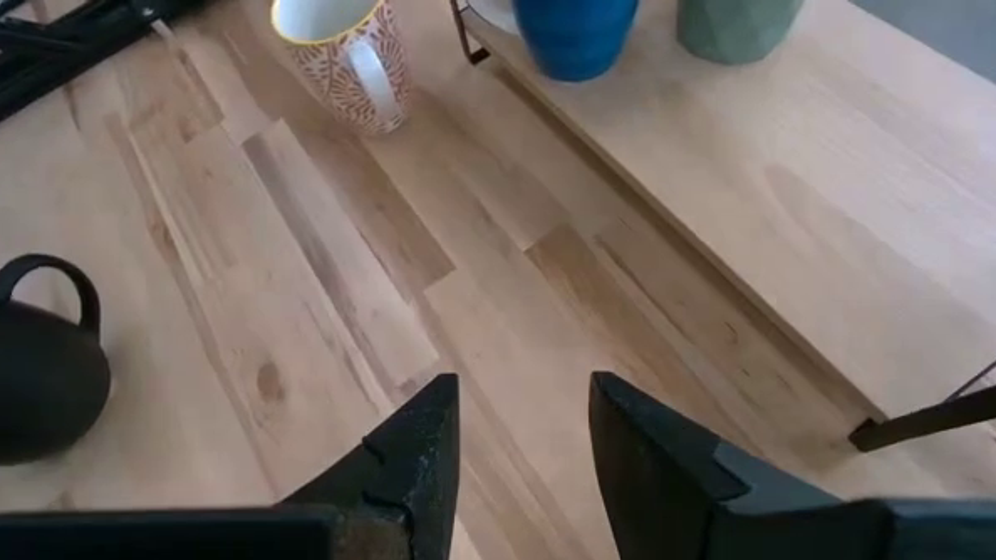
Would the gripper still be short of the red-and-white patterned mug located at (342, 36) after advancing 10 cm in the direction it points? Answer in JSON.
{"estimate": true}
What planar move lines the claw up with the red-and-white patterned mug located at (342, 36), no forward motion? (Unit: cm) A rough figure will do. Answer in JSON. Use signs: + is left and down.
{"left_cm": 10, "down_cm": -10}
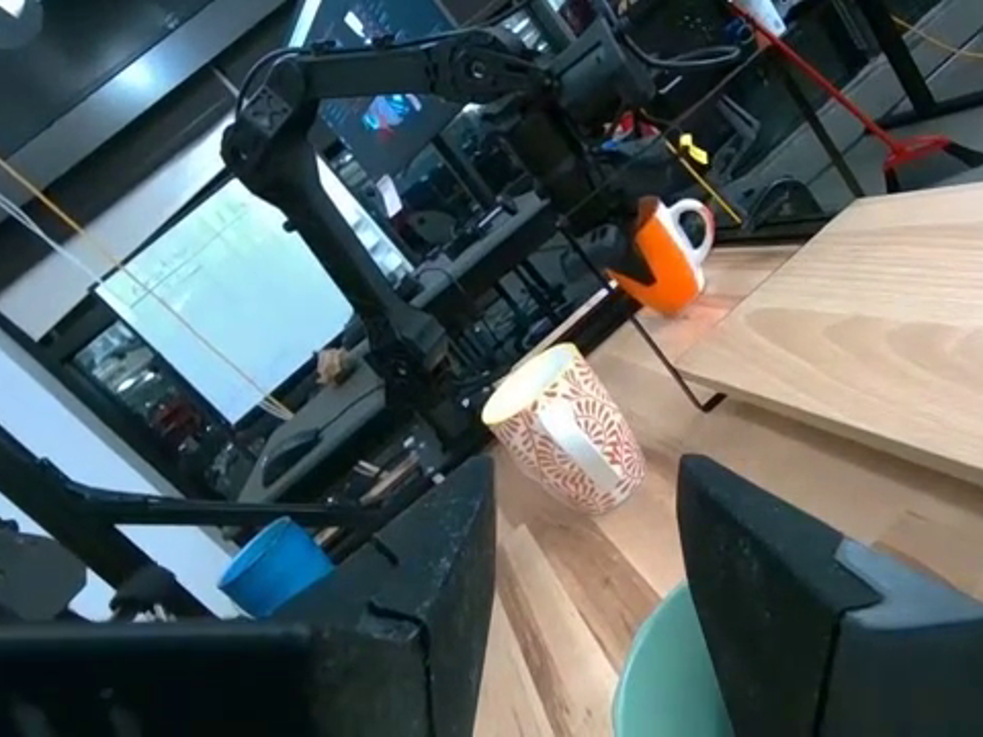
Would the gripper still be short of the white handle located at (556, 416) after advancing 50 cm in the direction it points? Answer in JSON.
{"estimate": false}
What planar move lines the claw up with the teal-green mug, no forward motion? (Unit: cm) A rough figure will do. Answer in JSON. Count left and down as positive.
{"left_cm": -3, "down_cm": 10}
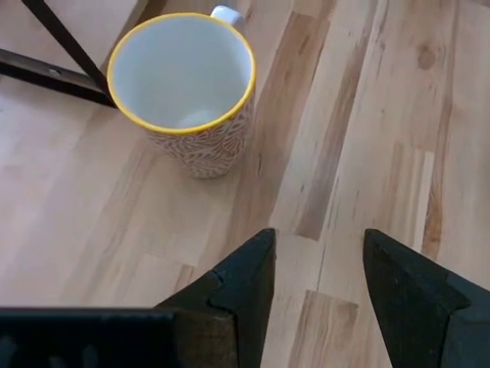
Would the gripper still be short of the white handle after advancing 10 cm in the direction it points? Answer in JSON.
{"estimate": true}
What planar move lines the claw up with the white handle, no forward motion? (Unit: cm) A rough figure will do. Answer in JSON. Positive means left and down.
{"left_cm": 5, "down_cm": -9}
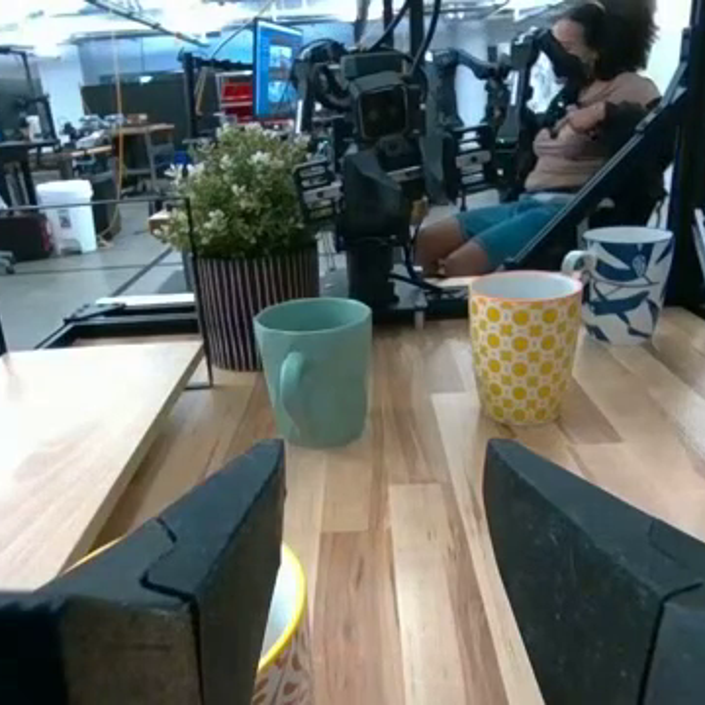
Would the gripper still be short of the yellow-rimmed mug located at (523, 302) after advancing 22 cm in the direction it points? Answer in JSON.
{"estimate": true}
